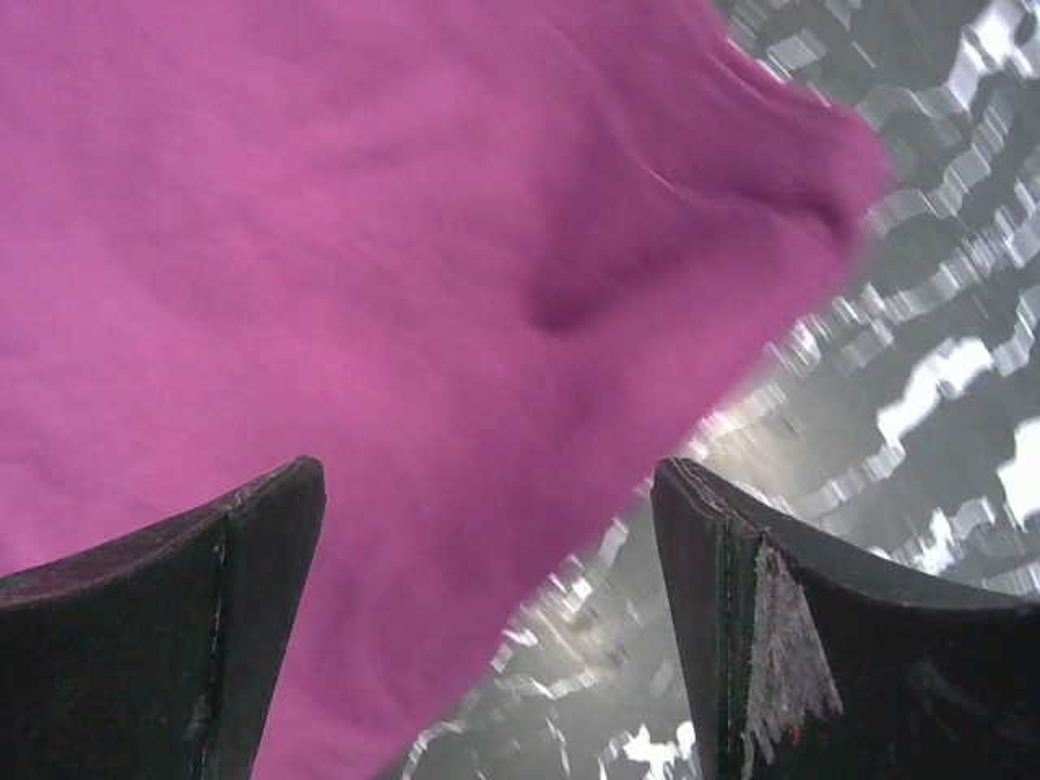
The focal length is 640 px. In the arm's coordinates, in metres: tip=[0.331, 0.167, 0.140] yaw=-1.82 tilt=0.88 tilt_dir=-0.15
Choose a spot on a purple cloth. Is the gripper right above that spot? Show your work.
Purple cloth: pixel (457, 251)
Going straight down, the gripper lands at: (513, 445)
Offset right in the picture ~ -0.019 m
Offset up in the picture ~ 0.065 m
Picture right, in the arm's axes = (cos(yaw), sin(yaw)) = (cos(-1.82), sin(-1.82)) = (-0.247, -0.969)
Picture up, in the arm's axes = (-sin(yaw), cos(yaw)) = (0.969, -0.247)
Move = offset right * picture right + offset up * picture up = -0.019 * (-0.247, -0.969) + 0.065 * (0.969, -0.247) = (0.068, 0.002) m
Goal = tip + move = (0.331, 0.167) + (0.068, 0.002) = (0.399, 0.169) m
Length of the move = sqrt(0.068**2 + 0.002**2) = 0.068 m
Lined up (within 0.02 m)? 0.068 >= 0.02, so no
